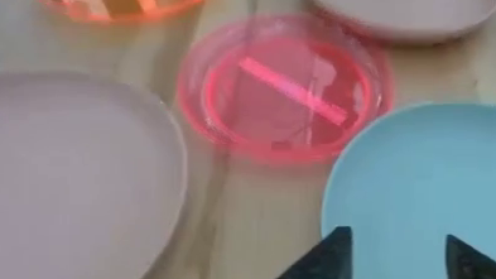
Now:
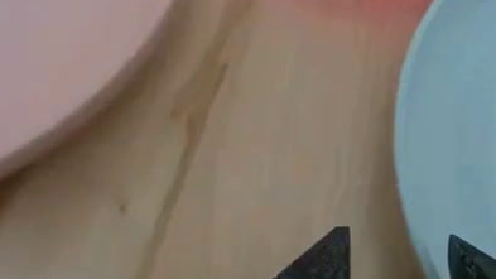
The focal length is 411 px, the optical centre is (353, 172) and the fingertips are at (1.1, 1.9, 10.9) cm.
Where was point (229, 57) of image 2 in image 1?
[216, 218]
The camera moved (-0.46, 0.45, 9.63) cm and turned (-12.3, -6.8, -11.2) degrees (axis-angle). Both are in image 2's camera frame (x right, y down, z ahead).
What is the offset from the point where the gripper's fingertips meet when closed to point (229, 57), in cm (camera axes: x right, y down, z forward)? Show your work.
Match in image 1: (216, 218)
Lens distortion: small
Corrected for the turn = (216, 218) rotated by (12.3, 6.8, 11.2) degrees = (270, 108)
Disparity in y = 108 - 57 = 51 px
Pixels from centre = 108 - 172 = -64 px
Depth = (focal length * move down - pixels from centre * move ahead) / disparity = (411 * 0.45 - (-64) * 9.63) / 51 = (184.95 - (-616.32)) / 51 = 801.27 / 51 = 15.7 cm
Right of the camera = (x - centre x) * depth / focal length = (229 - 353) * 15.7 / 411 = -4.7 cm
Down from the camera = (y - centre y) * depth / focal length = (57 - 172) * 15.7 / 411 = -4.4 cm
From the fingertips = (right, down, depth) - fingertips = (-4.7, -4.4, 15.7) - (1.1, 1.9, 10.9) = (-5.8, -6.3, 4.8) cm
Would closing now pinch that exact spot? no
